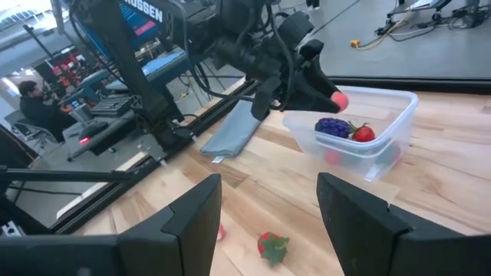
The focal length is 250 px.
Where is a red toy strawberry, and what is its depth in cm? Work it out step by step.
Pixel: (271, 244)
Opposite edges: (258, 245), (285, 253)
Size in pixels = √((285 − 258)² + (253 − 245)²) = 28 px
True size ≈ 3.6 cm
Depth = focal length × true size ÷ size in pixels = 250 × 3.6 ÷ 28 = 32.1 cm
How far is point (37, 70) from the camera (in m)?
3.57
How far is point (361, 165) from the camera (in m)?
0.35
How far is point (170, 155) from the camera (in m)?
0.68
